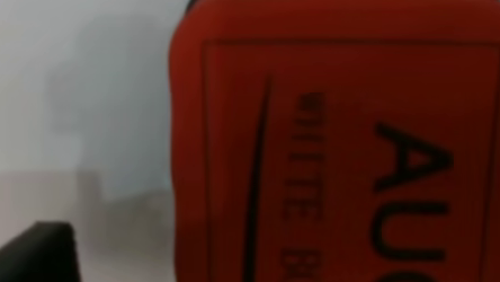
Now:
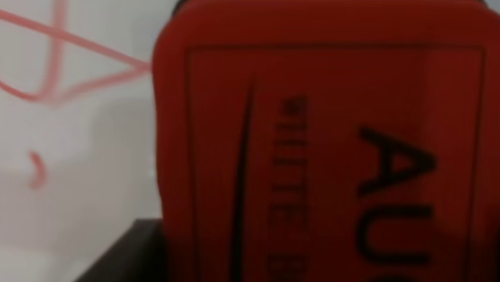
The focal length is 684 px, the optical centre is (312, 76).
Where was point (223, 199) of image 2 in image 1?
moved
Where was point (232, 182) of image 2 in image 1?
moved
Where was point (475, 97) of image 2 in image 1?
moved
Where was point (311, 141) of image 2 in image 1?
moved
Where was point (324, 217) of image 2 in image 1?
moved
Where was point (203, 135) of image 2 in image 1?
moved
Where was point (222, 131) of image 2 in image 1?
moved
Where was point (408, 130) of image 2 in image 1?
moved
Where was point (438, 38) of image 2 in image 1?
moved
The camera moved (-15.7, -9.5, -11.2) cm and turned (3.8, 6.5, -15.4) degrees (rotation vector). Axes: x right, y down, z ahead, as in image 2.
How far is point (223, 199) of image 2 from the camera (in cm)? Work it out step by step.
In image 1: it moved, so can't triangulate
Depth by eye: about 10.9 cm
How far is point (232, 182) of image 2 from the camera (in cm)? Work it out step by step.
In image 1: it moved, so can't triangulate
Depth by eye: about 10.8 cm
